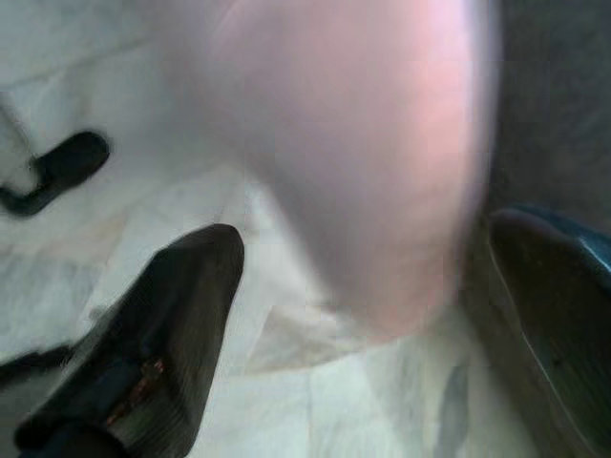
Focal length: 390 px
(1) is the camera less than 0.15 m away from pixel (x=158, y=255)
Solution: Yep.
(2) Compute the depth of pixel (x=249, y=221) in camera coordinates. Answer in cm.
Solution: The camera is 70.1 cm from pixel (x=249, y=221).
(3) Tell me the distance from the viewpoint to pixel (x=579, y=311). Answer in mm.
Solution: About 67 mm from the camera.
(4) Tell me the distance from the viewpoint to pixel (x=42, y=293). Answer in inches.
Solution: Looks like 23.9 in.
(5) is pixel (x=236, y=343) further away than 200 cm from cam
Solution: Nope.
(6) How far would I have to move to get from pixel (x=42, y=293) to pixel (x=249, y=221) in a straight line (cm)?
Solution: That's roughly 35.4 cm.
